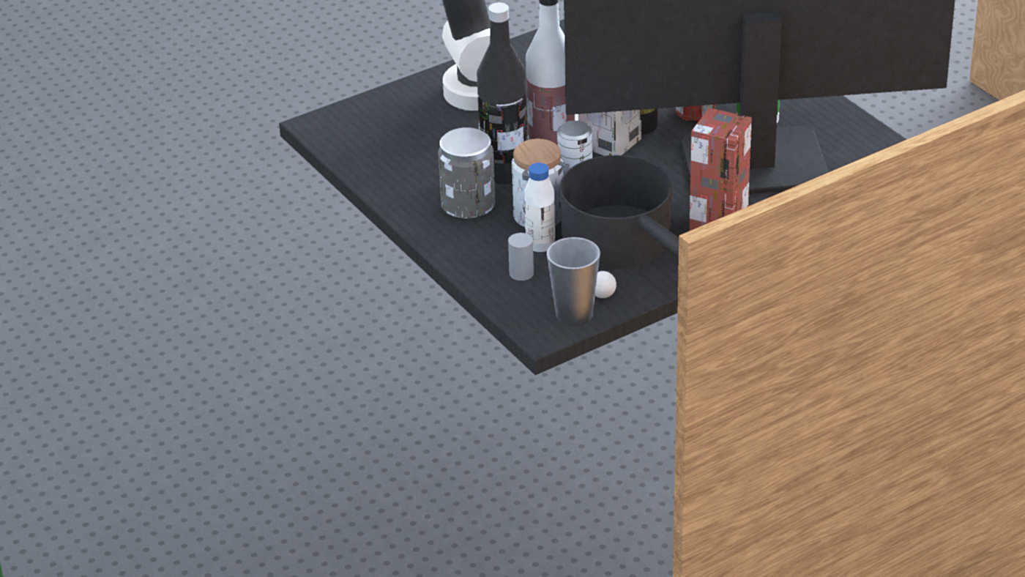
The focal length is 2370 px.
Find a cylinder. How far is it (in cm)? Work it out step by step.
Location: (520, 256)
Opposite edges: (520, 233), (521, 279)
Size in pixels = √((521 - 520)² + (279 - 233)²) = 46 px
Real size ≈ 7.1 cm
Distance = focal length · real size / size in pixels = 2370 · 7.1 / 46 = 365.8 cm
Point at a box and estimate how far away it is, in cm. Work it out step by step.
Location: (719, 166)
Opposite edges: (690, 169), (749, 170)
Size in pixels = √((749 - 690)² + (170 - 169)²) = 59 px
Real size ≈ 8.9 cm
Distance = focal length · real size / size in pixels = 2370 · 8.9 / 59 = 357.5 cm
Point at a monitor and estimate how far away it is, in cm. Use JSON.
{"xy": [752, 63], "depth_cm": 364.9}
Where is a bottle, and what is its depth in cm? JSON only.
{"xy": [539, 207], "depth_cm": 357.4}
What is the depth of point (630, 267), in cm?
358.5
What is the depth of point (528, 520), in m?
4.164
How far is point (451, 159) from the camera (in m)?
3.636
